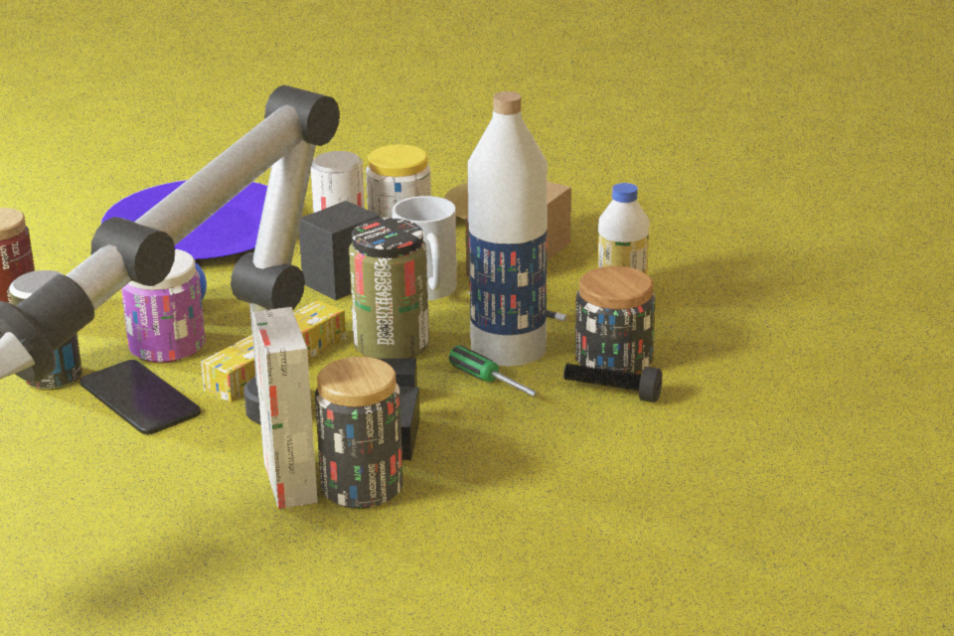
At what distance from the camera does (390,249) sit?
76.81 inches

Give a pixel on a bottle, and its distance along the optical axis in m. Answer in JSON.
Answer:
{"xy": [624, 231], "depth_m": 2.095}

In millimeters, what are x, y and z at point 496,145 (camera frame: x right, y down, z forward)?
(21, -187, 1903)

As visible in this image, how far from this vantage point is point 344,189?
222.8cm

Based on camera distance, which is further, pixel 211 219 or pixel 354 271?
pixel 211 219

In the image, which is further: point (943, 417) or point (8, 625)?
point (943, 417)

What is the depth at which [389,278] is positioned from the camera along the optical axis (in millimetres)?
1964

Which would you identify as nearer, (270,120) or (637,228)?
(270,120)

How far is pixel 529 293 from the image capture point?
197.3cm

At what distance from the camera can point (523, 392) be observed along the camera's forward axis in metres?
1.956

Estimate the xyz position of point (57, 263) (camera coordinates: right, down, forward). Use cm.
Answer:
(-54.2, -7.0, 226.3)

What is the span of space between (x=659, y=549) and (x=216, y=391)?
55.5cm

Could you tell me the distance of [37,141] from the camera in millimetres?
2638

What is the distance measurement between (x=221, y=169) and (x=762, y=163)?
3.454ft

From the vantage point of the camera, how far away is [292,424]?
171.6 centimetres

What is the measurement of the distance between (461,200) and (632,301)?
52.0 centimetres

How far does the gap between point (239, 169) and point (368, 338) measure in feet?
1.144

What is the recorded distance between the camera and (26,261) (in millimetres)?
2108

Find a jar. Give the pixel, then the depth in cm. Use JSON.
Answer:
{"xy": [615, 319], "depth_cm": 194.2}
